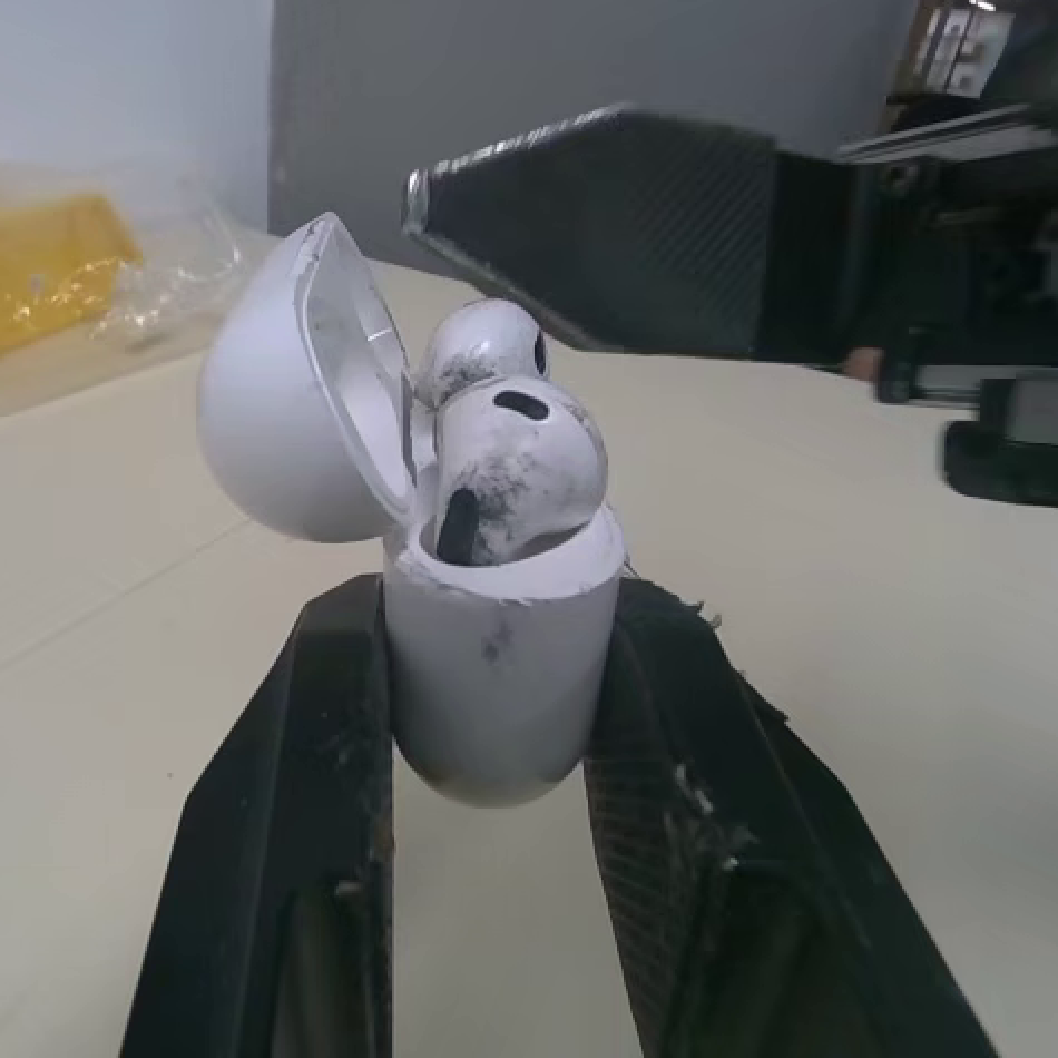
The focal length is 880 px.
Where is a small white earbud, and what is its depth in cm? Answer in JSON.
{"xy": [522, 446], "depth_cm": 6.9}
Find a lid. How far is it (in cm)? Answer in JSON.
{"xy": [304, 399], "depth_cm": 6.5}
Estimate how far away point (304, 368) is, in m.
0.065
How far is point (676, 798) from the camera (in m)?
0.062
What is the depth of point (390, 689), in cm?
7.8
